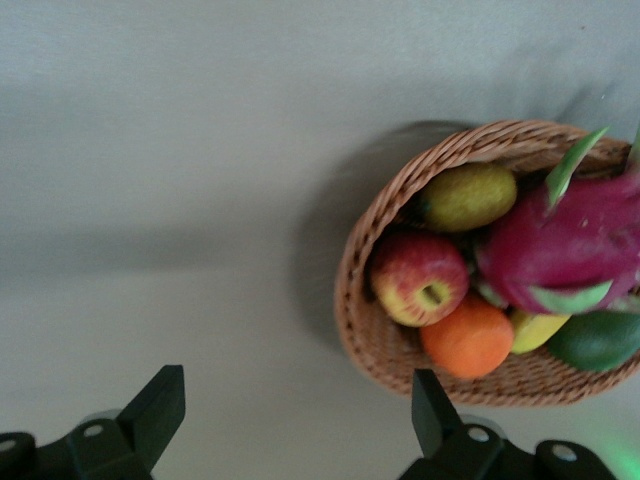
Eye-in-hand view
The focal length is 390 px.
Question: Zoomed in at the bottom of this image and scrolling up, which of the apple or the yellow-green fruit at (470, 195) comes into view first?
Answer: The apple

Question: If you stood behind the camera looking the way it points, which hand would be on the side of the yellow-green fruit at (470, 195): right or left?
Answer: Right

